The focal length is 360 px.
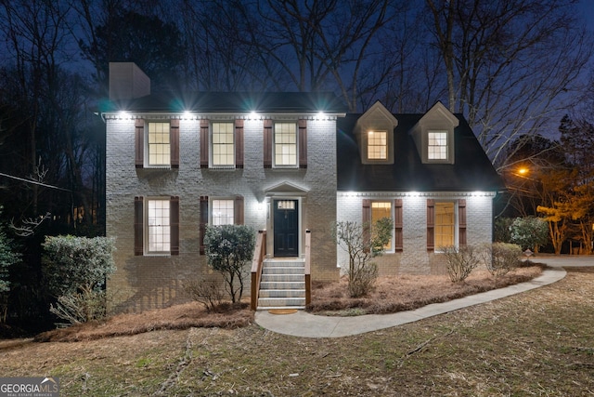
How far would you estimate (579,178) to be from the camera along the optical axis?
72.4 ft

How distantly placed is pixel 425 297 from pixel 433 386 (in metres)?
5.29

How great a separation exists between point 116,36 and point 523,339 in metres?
24.3

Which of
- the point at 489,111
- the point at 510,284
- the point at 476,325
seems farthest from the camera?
the point at 489,111

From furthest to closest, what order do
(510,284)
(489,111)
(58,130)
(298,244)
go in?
1. (58,130)
2. (489,111)
3. (298,244)
4. (510,284)

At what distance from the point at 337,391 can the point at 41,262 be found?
16.5m

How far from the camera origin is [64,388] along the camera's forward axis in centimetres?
596

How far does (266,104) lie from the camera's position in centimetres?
1403

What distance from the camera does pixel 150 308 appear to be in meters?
13.1

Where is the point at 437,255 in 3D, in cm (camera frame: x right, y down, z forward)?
(552, 222, 1432)

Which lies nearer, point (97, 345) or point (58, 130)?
point (97, 345)

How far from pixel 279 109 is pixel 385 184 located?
5054mm

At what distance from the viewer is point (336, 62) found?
22.7 m

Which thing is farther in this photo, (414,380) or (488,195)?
(488,195)

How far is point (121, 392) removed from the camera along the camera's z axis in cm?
561

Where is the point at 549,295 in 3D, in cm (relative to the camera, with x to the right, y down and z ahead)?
(712, 272, 1027)

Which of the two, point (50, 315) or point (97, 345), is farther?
point (50, 315)

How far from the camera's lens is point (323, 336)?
7.95 metres

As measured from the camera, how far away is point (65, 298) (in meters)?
10.5

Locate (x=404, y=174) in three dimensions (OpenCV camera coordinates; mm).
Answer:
(4363, -982, 14852)

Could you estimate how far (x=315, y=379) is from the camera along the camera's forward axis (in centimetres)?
580

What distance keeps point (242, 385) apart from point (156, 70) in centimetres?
2191

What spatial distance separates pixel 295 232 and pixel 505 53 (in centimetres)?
1606
